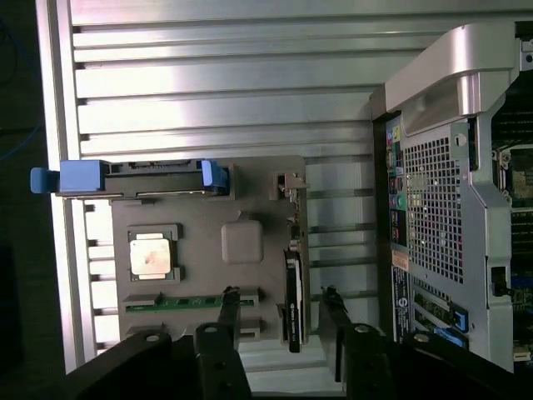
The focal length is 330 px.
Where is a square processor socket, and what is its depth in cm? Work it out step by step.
Location: (148, 253)
Endpoints: (149, 239), (151, 279)
Span in the image = sqrt((151 - 149)^2 + (279 - 239)^2) = 40 px
Actual span: about 4.4 cm
Distance = focal length * actual span / span in the image = 330 * 4.4 / 40 = 36.3 cm
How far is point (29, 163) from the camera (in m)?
1.223
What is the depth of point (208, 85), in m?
0.369
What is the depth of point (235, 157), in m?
0.373
